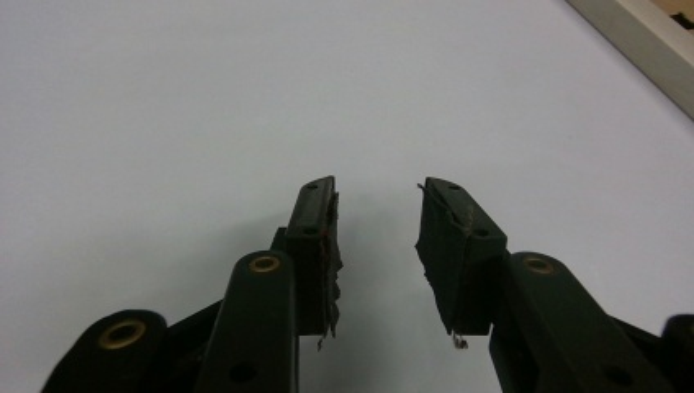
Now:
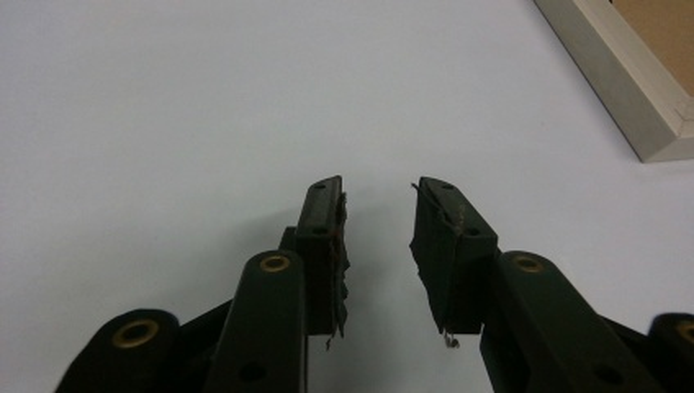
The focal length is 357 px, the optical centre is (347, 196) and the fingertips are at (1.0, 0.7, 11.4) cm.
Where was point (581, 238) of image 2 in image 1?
[606, 248]
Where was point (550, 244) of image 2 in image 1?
[576, 254]
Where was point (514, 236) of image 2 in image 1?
[534, 245]
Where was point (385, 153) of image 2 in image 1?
[394, 159]
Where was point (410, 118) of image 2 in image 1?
[420, 126]
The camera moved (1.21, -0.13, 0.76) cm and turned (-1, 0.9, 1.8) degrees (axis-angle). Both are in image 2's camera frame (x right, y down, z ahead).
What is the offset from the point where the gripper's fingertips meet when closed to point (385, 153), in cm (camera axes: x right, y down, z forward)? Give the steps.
In image 1: (394, 159)
Lens distortion: small
With the camera's turn undone = (394, 159) rotated by (1, -0.9, -1.8) degrees = (387, 151)
Disparity in x = 387 - 385 = 2 px, too small to triangulate
Depth by eye ≈ 18.1 cm
Right of the camera = (x - centre x) * depth / focal length = (385 - 347) * 18.1 / 357 = 1.9 cm
Down from the camera = (y - centre y) * depth / focal length = (153 - 196) * 18.1 / 357 = -2.2 cm
Offset = (right, down, depth) - fingertips = (1.9, -2.2, 18.1) - (1.0, 0.7, 11.4) = (0.9, -2.9, 6.7) cm
Would the fingertips close on that exact spot? no
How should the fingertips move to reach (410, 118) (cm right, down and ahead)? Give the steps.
In image 1: (420, 126)
Lens distortion: small
With the camera's turn undone = (420, 126) rotated by (1, -0.9, -1.8) degrees = (412, 118)
Disparity in x = 412 - 410 = 2 px, too small to triangulate
Depth by eye ≈ 19.5 cm
Right of the camera = (x - centre x) * depth / focal length = (410 - 347) * 19.5 / 357 = 3.4 cm
Down from the camera = (y - centre y) * depth / focal length = (118 - 196) * 19.5 / 357 = -4.3 cm
Offset = (right, down, depth) - fingertips = (3.4, -4.3, 19.5) - (1.0, 0.7, 11.4) = (2.4, -5.0, 8.1) cm
Would the fingertips close on that exact spot? no
